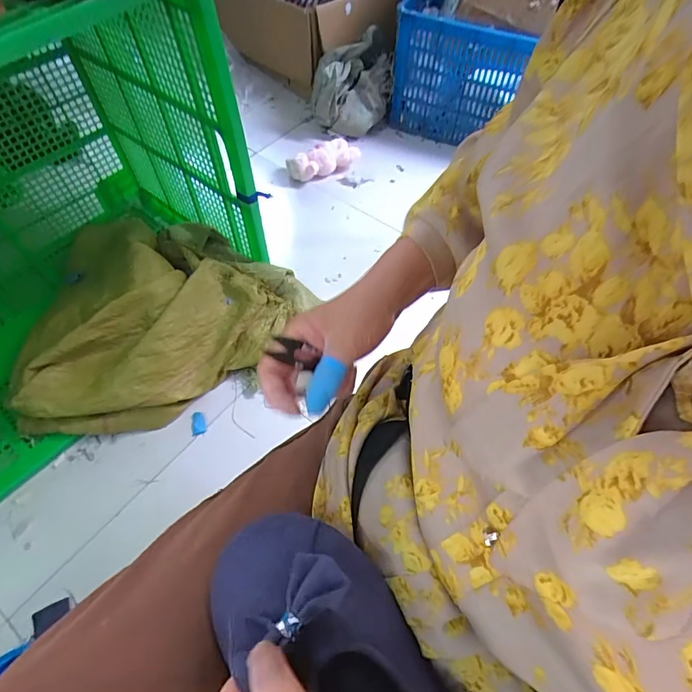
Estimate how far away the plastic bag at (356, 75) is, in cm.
143.0
